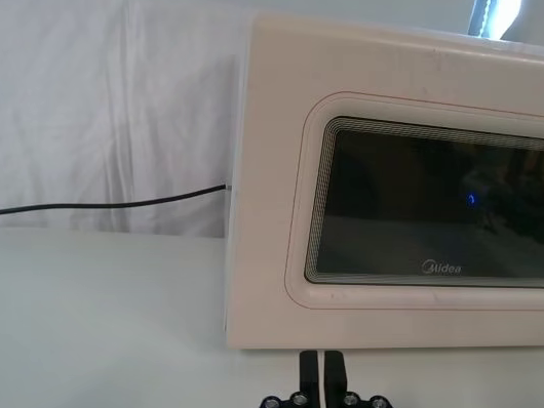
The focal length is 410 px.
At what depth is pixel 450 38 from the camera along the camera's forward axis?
25.8 centimetres

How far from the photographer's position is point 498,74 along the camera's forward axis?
26.0 centimetres

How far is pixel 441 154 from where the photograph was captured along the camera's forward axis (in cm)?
28.2

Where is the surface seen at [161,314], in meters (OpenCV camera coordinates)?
(-0.102, 0.103, 0.380)

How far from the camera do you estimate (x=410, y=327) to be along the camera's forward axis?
0.323 meters

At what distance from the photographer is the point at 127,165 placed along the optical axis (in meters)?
0.578

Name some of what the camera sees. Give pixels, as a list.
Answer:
- black cord (89, 206)

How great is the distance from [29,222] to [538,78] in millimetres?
608

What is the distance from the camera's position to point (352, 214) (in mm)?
292

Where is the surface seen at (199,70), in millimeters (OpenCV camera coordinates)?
(-95, -178, 552)

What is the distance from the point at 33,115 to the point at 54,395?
393 millimetres

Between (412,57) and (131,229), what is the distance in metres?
0.473

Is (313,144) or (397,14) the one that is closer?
(313,144)

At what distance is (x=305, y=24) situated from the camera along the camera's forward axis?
0.241m

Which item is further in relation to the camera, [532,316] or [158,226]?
[158,226]

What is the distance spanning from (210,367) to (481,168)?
256 mm

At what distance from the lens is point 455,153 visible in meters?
0.283
